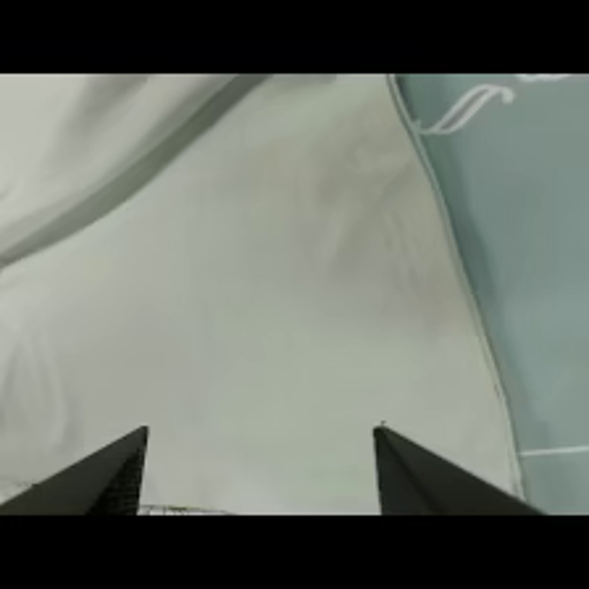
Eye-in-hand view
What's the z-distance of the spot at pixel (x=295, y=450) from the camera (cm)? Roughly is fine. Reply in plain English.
Estimated at 29 centimetres.

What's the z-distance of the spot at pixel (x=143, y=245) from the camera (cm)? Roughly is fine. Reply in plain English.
Estimated at 32 centimetres.

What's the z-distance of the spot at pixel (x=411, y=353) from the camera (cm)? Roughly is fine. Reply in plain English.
Estimated at 24 centimetres.

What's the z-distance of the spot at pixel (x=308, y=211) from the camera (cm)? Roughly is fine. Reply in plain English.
Estimated at 25 centimetres.

